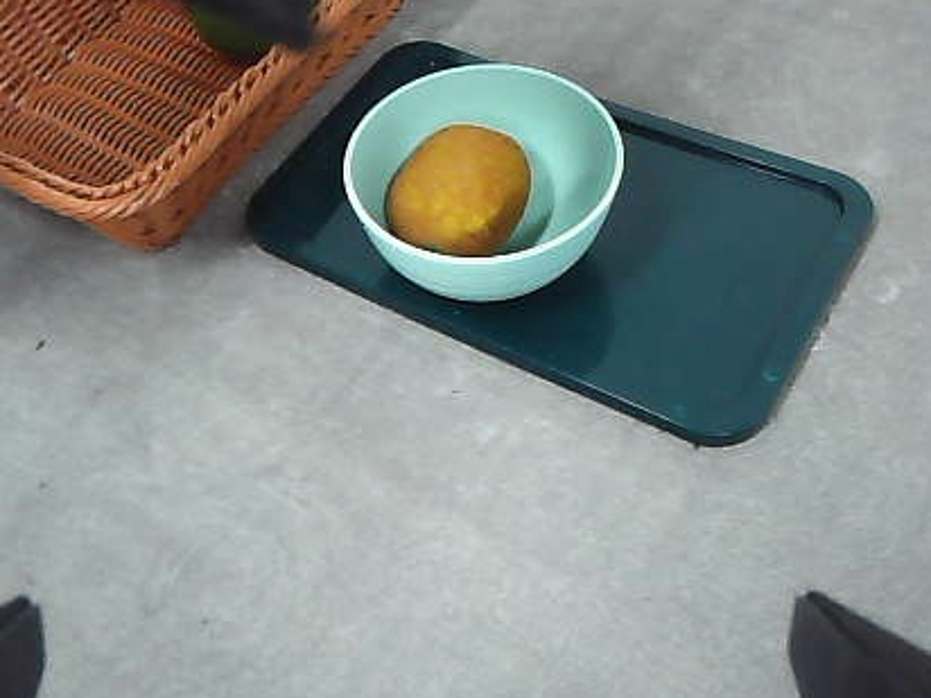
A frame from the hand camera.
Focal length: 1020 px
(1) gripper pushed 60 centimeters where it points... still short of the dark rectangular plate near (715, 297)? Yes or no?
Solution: No.
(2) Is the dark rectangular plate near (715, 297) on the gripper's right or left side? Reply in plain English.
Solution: The dark rectangular plate near (715, 297)? right.
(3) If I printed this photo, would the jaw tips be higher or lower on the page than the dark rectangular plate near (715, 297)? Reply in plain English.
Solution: The jaw tips are lower in the photo.
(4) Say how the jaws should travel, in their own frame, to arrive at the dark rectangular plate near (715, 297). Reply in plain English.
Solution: Shift 13.2 centimeters to the right, 5.6 centimeters down and 33.1 centimeters forward.
